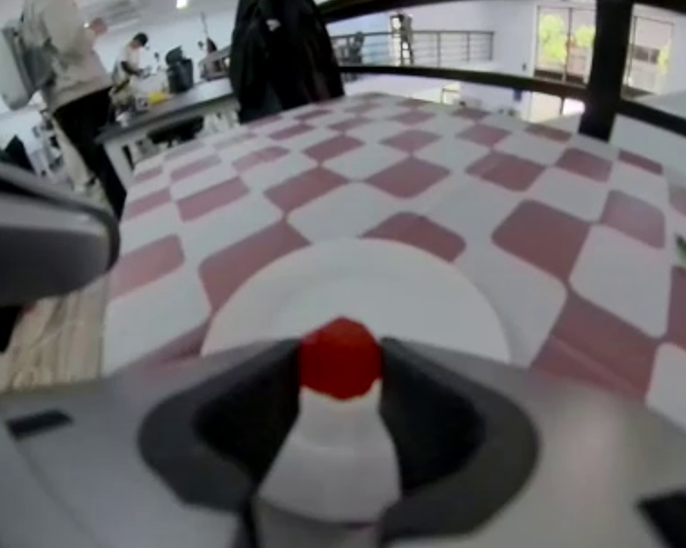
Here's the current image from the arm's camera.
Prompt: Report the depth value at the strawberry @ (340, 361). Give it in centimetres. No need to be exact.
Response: The depth is 11 centimetres.

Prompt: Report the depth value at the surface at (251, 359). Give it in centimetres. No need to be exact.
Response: The depth is 9 centimetres.

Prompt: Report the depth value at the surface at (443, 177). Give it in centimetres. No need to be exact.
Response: The depth is 25 centimetres.

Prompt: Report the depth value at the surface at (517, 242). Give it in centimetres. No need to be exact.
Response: The depth is 18 centimetres.

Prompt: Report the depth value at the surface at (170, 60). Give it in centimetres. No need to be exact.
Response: The depth is 161 centimetres.

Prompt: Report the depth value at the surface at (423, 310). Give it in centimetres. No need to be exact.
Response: The depth is 15 centimetres.

